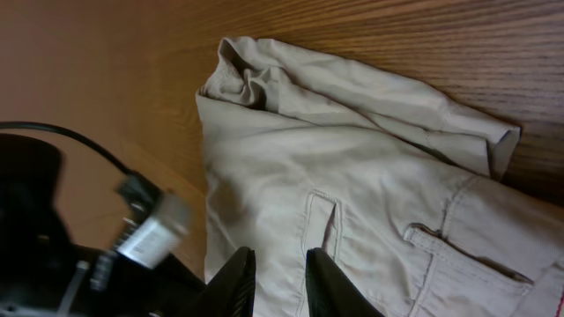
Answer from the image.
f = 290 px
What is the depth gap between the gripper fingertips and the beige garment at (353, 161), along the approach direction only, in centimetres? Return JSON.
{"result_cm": 8.8}
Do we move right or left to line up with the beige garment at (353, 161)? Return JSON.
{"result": "right"}
